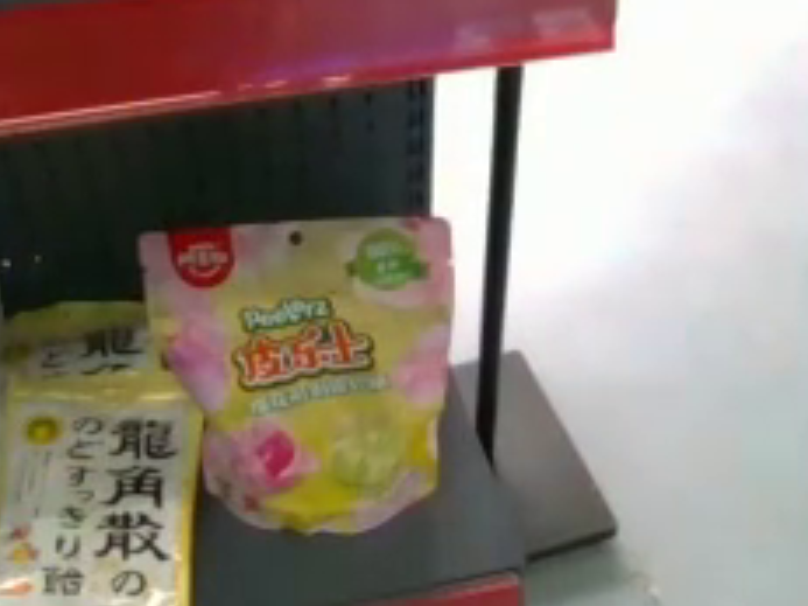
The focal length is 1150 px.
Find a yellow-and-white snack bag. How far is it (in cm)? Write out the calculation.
Position in the image: (82, 478)
Edge pixels: (3, 514), (192, 523)
Apparent size = sqrt((192 - 3)^2 + (523 - 514)^2) = 189 px
Physical size ≈ 11.8 cm
Depth = focal length * physical size / apparent size = 1150 * 11.8 / 189 = 71.8 cm
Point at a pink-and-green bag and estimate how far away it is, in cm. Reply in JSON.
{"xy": [299, 366], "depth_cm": 66.8}
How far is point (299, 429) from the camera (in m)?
0.686
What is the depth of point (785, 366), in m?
1.641
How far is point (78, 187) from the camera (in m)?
0.811
